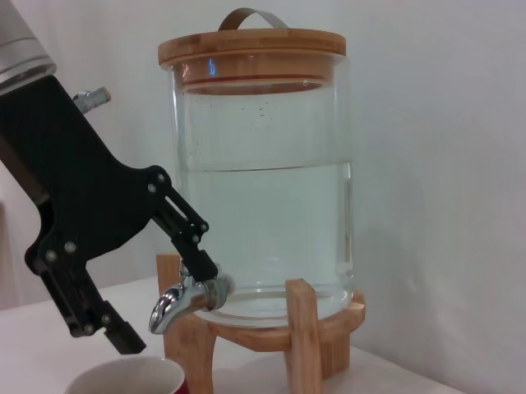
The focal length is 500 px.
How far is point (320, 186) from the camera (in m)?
0.390
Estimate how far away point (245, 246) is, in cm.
38.9
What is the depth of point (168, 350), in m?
0.499
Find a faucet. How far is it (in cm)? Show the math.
Location: (185, 300)
Edges: (150, 315), (231, 278)
Size in pixels = sqrt((231 - 150)**2 + (315 - 278)**2) = 89 px
Physical size ~ 6.7 cm
Depth = focal length * physical size / size in pixels = 500 * 6.7 / 89 = 37.6 cm
